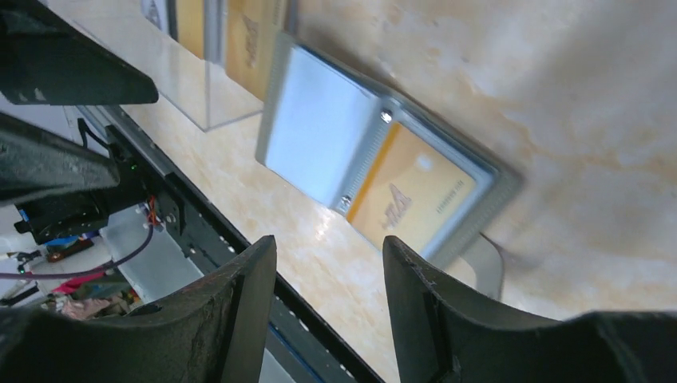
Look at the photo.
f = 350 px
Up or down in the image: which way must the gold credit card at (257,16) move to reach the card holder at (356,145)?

Down

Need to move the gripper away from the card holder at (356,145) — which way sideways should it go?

Left

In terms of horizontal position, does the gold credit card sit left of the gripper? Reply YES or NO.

YES

